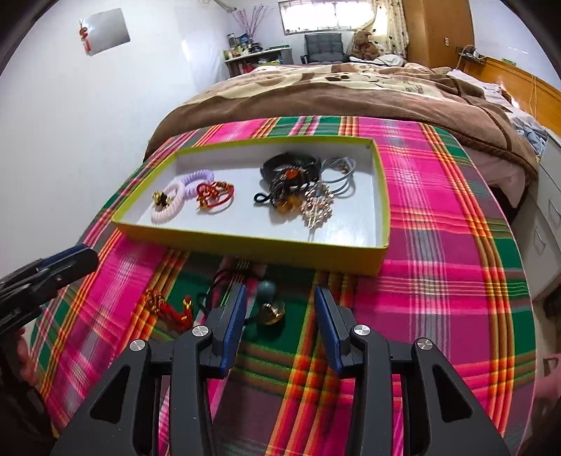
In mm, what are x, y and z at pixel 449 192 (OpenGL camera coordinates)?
(185, 46, -177)

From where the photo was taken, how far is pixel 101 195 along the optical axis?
1.069 metres

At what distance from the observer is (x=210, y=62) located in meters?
1.736

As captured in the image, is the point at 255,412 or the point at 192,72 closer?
the point at 255,412

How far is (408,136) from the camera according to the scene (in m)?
0.262

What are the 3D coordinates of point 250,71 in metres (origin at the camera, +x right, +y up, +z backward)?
(-0.349, 2.026, -2.080)

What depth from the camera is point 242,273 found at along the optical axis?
0.537ft

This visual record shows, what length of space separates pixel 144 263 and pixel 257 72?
139.5 cm

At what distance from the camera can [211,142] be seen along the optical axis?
0.361 meters

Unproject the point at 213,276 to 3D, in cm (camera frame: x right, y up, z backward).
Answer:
(-5.3, -3.3, -16.6)

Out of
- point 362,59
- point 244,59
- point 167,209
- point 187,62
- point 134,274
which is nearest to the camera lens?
point 134,274

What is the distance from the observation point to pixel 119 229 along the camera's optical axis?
20.5cm

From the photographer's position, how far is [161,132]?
743mm

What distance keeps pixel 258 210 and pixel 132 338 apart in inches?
6.55

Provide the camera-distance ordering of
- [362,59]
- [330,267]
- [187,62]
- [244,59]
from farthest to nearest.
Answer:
[244,59], [362,59], [187,62], [330,267]

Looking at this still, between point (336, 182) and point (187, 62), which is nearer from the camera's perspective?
point (336, 182)

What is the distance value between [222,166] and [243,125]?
6.45 inches

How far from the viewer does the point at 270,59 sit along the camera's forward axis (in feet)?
6.474

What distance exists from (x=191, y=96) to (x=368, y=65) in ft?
5.252

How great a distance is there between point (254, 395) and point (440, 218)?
8.12 inches

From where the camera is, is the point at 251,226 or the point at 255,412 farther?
the point at 251,226

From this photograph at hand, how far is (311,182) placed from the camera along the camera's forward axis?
200 mm

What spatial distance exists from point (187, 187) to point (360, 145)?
221 mm
